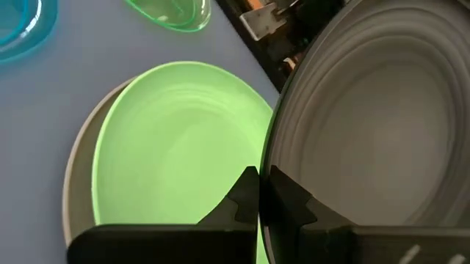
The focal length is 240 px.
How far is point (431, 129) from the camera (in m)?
0.139
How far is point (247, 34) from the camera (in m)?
0.402
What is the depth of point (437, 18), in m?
0.119
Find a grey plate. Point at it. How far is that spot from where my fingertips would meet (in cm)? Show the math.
Where the fingertips would meet: pixel (259, 175), depth: about 11.0 cm
Grey plate: pixel (74, 184), depth: about 15.6 cm
Ahead = object depth - fingertip depth = 15.6 - 11.0 = 4.6 cm
Right of the fingertips: about -11.8 cm
Down from the fingertips: about 1.4 cm
Distance = sqrt(ahead^2 + right^2 + down^2) = sqrt(4.6^2 + (-11.8)^2 + 1.4^2) = 12.7 cm
